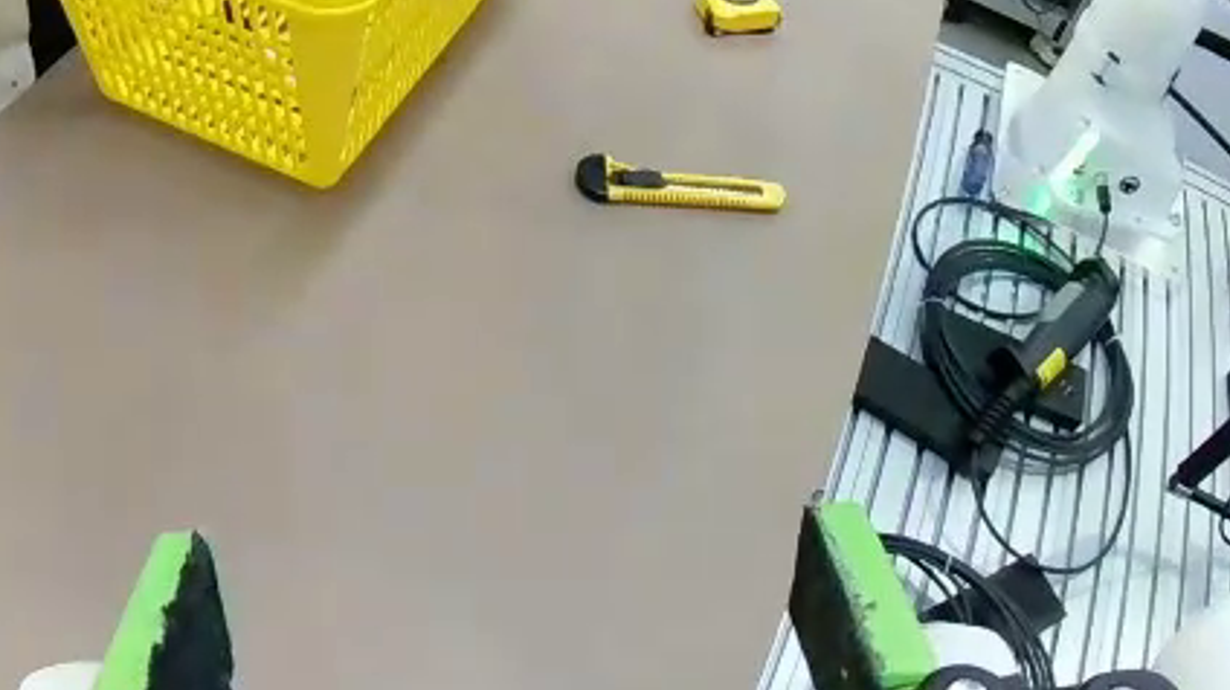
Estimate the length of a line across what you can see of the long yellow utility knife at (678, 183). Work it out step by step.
Physical size ≈ 14.6 cm
Endpoints: (575, 176), (783, 191)
Size in pixels = √((783 - 575)² + (191 - 176)²) = 209 px
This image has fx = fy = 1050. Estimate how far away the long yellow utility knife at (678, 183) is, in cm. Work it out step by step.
Depth = focal length × physical size / size in pixels = 1050 × 14.6 / 209 = 73.3 cm
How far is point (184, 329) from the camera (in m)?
0.594
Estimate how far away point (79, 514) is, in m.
0.511
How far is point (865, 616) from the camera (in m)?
0.108
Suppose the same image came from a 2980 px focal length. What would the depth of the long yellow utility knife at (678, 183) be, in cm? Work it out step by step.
Depth = focal length × physical size / size in pixels = 2980 × 14.6 / 209 = 208.2 cm
